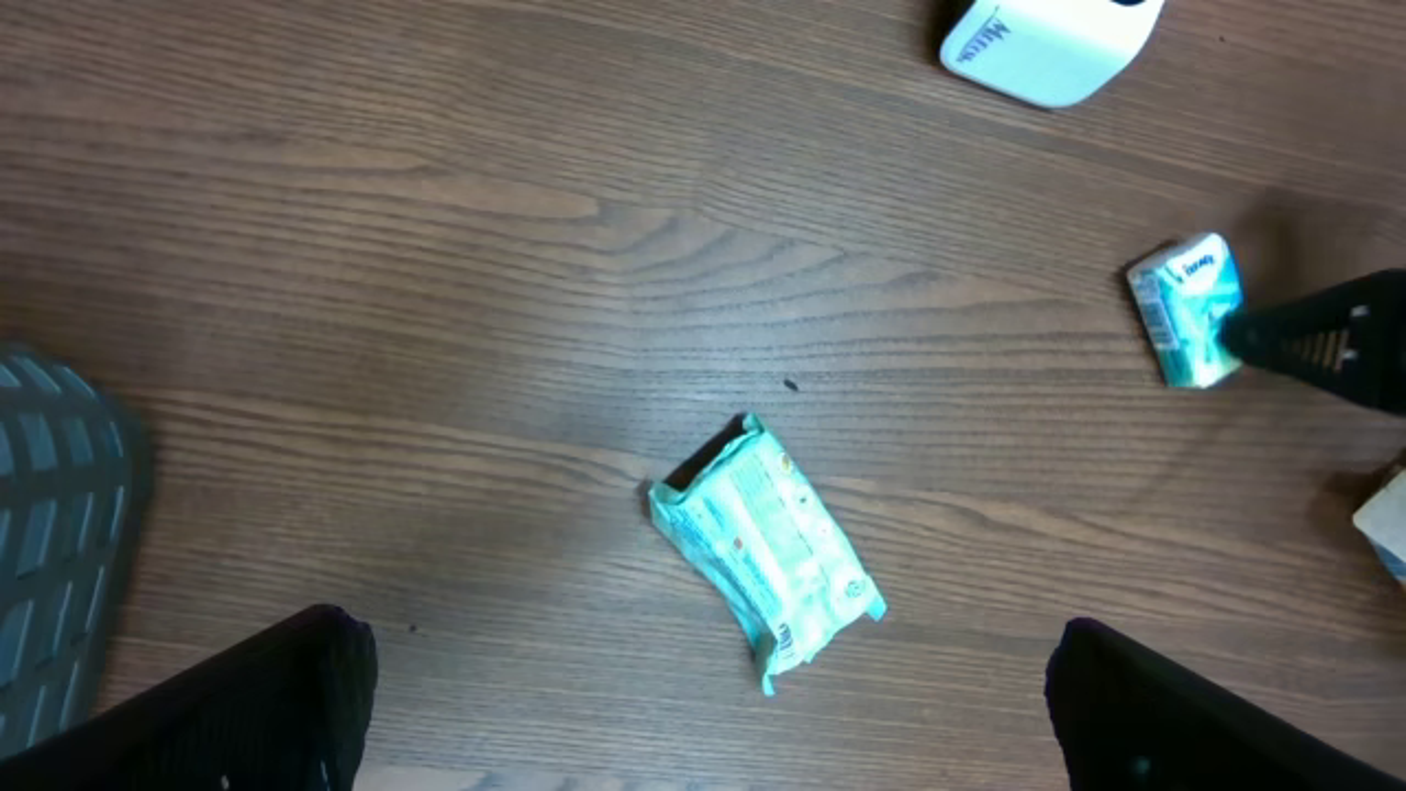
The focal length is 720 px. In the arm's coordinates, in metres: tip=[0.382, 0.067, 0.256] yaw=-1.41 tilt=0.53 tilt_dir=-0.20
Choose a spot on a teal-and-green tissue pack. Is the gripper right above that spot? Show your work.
Teal-and-green tissue pack: pixel (739, 513)
Where the gripper would land: (596, 484)
Gap right in the picture: about 0.065 m
Gap up in the picture: about -0.012 m
Picture right, in the arm's axes = (cos(yaw), sin(yaw)) = (cos(-1.41), sin(-1.41)) = (0.160, -0.987)
Picture up, in the arm's axes = (-sin(yaw), cos(yaw)) = (0.987, 0.160)
Move = gap right * picture right + gap up * picture up = 0.065 * (0.160, -0.987) + (-0.012) * (0.987, 0.160) = (-0.001, -0.066) m
Goal = tip + move = (0.382, 0.067) + (-0.001, -0.066) = (0.381, 0.001) m
Length of the move = sqrt((-0.001)^2 + (-0.066)^2) = 0.066 m
Lined up (within 0.02 m)? 0.066 >= 0.02, so no
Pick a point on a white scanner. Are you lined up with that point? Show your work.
White scanner: pixel (1042, 51)
Where the gripper would land: (596, 484)
Gap right in the picture: about 0.217 m
Gap up in the picture: about 0.220 m
Picture right, in the arm's axes = (cos(yaw), sin(yaw)) = (cos(-1.41), sin(-1.41)) = (0.160, -0.987)
Picture up, in the arm's axes = (-sin(yaw), cos(yaw)) = (0.987, 0.160)
Move = gap right * picture right + gap up * picture up = 0.217 * (0.160, -0.987) + 0.220 * (0.987, 0.160) = (0.252, -0.179) m
Goal = tip + move = (0.382, 0.067) + (0.252, -0.179) = (0.634, -0.112) m
Length of the move = sqrt(0.252^2 + (-0.179)^2) = 0.309 m
Lined up (within 0.02 m)? 0.309 >= 0.02, so no
